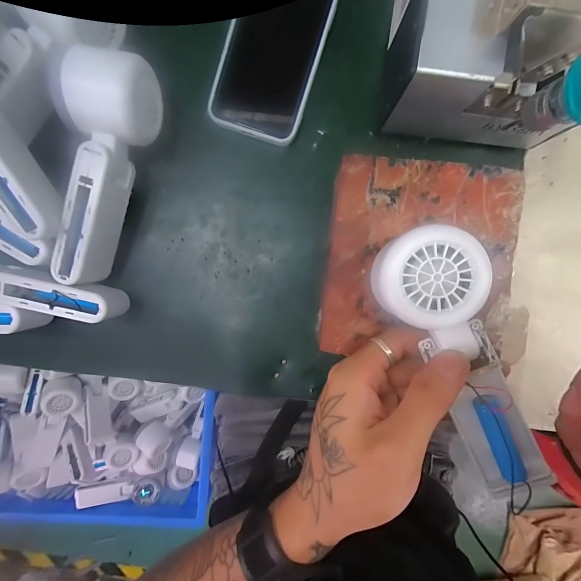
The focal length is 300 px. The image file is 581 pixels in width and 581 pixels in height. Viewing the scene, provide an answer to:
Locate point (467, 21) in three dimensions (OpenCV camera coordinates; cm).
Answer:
(9.9, -15.1, 17.1)

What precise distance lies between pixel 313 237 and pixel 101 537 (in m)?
1.361

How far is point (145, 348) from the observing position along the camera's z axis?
259 millimetres

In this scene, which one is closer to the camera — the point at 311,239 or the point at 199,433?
the point at 311,239

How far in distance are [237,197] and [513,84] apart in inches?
7.71

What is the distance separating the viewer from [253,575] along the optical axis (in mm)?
191

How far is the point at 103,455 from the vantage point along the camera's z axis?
2.005ft

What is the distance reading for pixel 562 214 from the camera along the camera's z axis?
253mm

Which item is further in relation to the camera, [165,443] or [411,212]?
[165,443]

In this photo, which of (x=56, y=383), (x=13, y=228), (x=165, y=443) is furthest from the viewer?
(x=165, y=443)

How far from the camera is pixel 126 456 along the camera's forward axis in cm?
58.4

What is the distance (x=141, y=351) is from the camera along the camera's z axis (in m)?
0.259

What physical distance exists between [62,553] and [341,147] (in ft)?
4.826

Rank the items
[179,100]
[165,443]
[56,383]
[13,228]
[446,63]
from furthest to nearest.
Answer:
1. [165,443]
2. [56,383]
3. [179,100]
4. [13,228]
5. [446,63]

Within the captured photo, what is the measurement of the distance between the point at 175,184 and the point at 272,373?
18.0 cm

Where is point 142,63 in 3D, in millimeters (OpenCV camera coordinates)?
(-105, -162, 217)

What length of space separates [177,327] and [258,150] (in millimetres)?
163

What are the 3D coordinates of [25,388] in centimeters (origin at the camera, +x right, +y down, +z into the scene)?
(-44.9, 16.7, 51.6)

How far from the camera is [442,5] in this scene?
17.0 cm

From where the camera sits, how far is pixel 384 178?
0.216 metres

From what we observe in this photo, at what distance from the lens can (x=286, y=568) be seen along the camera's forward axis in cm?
18.9

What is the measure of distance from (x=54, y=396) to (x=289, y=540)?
506mm
